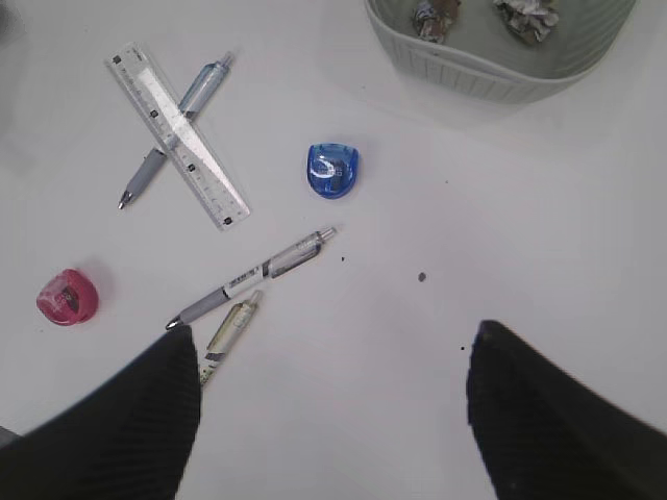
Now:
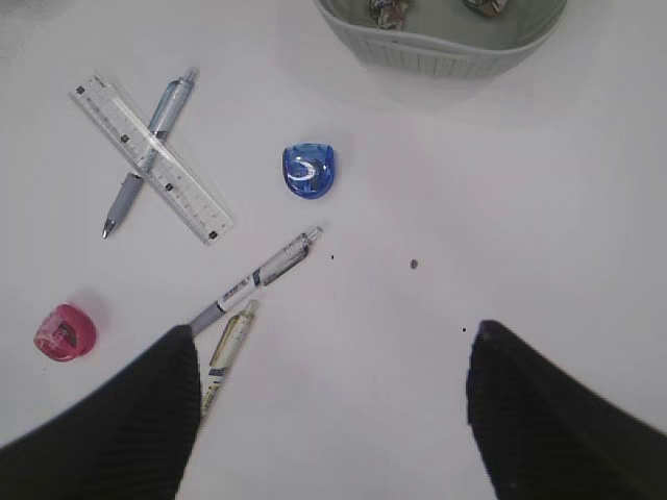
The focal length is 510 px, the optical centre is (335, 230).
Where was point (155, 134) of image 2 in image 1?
[185, 114]
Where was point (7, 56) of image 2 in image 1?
[48, 17]
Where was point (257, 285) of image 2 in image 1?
[265, 277]
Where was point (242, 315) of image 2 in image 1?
[246, 303]
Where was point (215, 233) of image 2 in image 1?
[230, 220]
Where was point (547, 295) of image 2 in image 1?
[551, 325]
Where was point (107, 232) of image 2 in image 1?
[123, 204]
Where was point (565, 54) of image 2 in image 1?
[600, 91]
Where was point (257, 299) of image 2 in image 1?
[263, 290]
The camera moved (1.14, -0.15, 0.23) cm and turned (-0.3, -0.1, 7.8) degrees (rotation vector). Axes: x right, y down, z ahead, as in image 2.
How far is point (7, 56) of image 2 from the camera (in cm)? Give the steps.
Same point in image 1: (48, 17)
Lens distortion: small
Corrected for the turn = (48, 17) rotated by (0.3, 0.1, -7.8) degrees = (22, 55)
Shift in x = 22 - 7 = 15 px
Pixels from centre = 22 - 335 = -313 px
Depth = (focal length × move right - pixels from centre × move ahead) / shift = (510 × 1.14 - (-313) × 0.23) / 15 = (581.4 - (-71.99)) / 15 = 653.39 / 15 = 43.6 cm
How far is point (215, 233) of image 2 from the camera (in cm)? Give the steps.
Same point in image 1: (230, 220)
Lens distortion: small
Corrected for the turn = (230, 220) rotated by (0.3, 0.1, -7.8) degrees = (230, 232)
Shift in x = 230 - 215 = 15 px
Pixels from centre = 230 - 335 = -105 px
Depth = (focal length × move right - pixels from centre × move ahead) / shift = (510 × 1.14 - (-105) × 0.23) / 15 = (581.4 - (-24.15)) / 15 = 605.55 / 15 = 40.4 cm
